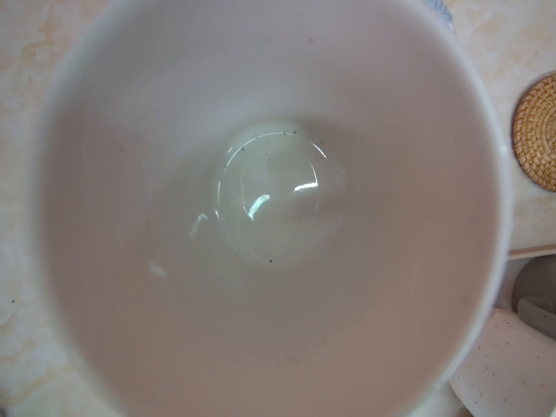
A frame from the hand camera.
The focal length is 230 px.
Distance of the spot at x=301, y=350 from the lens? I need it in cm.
7.8 centimetres

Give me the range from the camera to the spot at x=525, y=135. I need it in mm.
206 millimetres

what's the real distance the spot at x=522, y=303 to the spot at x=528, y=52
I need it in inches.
8.7 inches

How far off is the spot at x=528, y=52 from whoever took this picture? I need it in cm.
20.9 centimetres

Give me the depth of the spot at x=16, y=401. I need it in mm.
228 millimetres

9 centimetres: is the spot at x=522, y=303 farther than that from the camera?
yep

